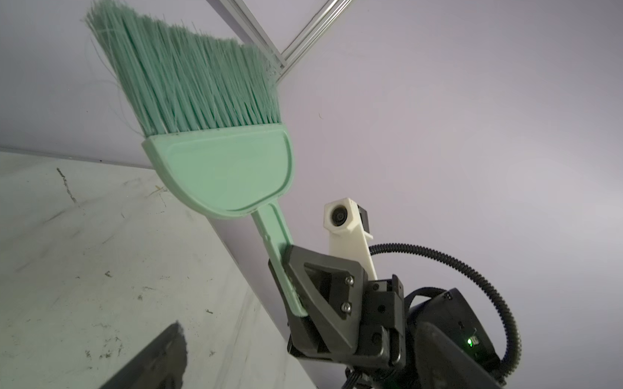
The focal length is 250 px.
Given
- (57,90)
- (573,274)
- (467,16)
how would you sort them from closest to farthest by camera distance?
(57,90)
(573,274)
(467,16)

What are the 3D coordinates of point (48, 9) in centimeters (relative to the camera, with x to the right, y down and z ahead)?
(-32.8, -21.5, 30.3)

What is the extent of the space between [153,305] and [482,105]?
720 mm

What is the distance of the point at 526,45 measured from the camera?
0.524 metres

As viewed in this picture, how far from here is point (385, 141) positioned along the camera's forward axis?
60.3cm

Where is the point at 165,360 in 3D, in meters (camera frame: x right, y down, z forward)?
(-0.048, 0.051, 0.080)

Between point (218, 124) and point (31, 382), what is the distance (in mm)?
324

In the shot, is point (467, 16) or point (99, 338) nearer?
point (99, 338)

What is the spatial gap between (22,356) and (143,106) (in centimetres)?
31.9

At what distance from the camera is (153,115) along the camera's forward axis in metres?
0.121

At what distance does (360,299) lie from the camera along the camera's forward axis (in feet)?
0.651

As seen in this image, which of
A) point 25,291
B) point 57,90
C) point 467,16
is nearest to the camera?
point 25,291

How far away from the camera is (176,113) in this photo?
0.130 meters

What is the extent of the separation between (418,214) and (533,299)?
0.265 m

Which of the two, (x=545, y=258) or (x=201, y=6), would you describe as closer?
(x=201, y=6)

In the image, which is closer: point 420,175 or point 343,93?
point 420,175

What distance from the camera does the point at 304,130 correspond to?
65.8cm

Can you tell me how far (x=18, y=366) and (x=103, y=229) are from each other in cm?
20.2

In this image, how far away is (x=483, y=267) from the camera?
546mm

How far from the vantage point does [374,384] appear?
217 mm

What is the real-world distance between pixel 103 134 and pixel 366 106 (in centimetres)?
56.2

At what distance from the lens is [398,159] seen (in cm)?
59.5

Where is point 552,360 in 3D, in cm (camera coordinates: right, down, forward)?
(48.4, 31.3, 51.6)
